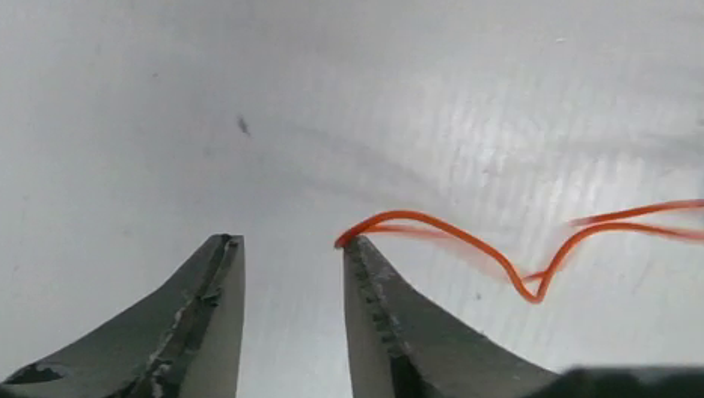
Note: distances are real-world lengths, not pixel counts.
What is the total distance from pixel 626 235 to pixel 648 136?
0.03 m

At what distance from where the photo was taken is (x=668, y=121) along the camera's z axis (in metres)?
0.20

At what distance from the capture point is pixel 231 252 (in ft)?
0.42

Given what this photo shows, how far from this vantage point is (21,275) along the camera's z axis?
0.21 meters

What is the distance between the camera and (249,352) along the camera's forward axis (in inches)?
8.36

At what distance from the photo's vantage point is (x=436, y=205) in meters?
0.20

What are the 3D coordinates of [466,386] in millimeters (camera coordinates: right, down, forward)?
(12, 19, 70)

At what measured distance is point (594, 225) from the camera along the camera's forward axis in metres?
0.20

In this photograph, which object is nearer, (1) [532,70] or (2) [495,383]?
(2) [495,383]

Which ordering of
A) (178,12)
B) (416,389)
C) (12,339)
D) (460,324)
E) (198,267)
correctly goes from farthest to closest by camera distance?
(12,339)
(178,12)
(198,267)
(460,324)
(416,389)

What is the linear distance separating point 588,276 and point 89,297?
15.8 centimetres

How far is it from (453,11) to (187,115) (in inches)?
3.37

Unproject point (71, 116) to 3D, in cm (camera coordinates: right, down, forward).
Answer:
(-8.9, -2.6, 19.9)

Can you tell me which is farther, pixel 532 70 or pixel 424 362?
pixel 532 70

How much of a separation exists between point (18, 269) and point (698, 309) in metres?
0.21

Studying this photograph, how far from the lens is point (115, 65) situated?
19.6cm

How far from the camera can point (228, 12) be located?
193 mm
